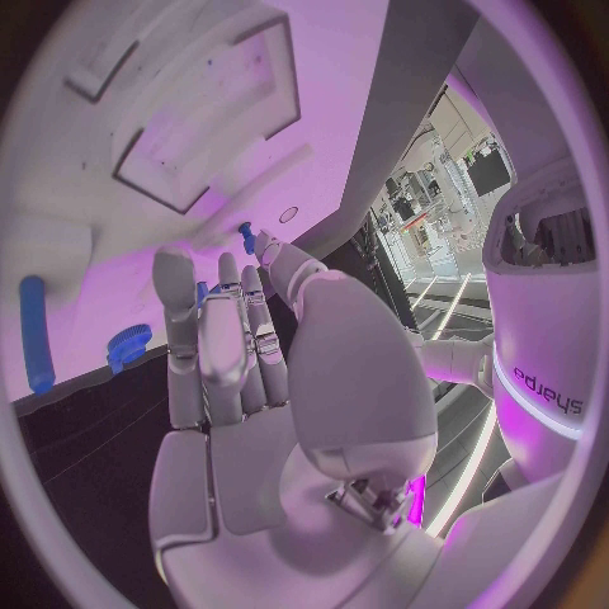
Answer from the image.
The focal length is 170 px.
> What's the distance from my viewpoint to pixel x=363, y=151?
0.147 metres
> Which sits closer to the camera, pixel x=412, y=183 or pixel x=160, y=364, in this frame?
pixel x=160, y=364
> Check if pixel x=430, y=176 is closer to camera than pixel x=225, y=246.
nope
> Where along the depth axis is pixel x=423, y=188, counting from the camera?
2.320 metres
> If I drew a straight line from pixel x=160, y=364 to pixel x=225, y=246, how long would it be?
0.893 metres
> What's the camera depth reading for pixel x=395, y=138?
0.149 metres
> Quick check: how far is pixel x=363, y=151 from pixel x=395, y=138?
0.056 metres
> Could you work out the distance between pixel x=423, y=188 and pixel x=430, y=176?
0.245 metres
